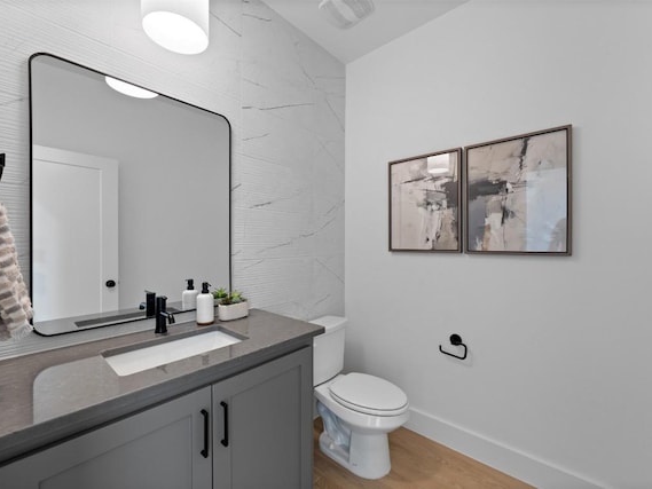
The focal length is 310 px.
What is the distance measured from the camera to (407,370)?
2.07 metres

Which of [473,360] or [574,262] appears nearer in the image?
[574,262]

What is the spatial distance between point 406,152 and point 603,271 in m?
1.22

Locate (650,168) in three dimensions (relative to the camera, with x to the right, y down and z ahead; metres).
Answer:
(1.35, -0.31, 1.30)

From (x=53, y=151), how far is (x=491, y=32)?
2127 millimetres

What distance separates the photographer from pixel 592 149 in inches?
56.1

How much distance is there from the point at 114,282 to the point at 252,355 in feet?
2.18

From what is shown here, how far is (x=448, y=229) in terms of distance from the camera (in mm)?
1871

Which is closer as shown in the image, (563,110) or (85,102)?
(85,102)

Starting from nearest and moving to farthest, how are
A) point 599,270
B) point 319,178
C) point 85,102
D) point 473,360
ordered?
point 85,102 < point 599,270 < point 473,360 < point 319,178

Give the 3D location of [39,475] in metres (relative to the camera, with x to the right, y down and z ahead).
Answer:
(-0.61, 0.49, 0.67)

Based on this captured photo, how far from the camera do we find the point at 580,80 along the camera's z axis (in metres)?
1.45

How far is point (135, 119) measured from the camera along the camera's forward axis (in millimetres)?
1311

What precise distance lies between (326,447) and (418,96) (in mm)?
2221

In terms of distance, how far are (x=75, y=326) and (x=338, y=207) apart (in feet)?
5.47

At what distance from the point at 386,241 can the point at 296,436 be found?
1321mm

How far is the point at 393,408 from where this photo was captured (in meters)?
1.56

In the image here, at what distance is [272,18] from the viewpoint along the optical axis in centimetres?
186

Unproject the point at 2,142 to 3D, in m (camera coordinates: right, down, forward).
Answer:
(-1.05, -0.33, 1.01)

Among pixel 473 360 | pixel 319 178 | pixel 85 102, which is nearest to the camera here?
pixel 85 102

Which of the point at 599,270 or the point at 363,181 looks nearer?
the point at 599,270

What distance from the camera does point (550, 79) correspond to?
153 centimetres

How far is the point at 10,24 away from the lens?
102 centimetres
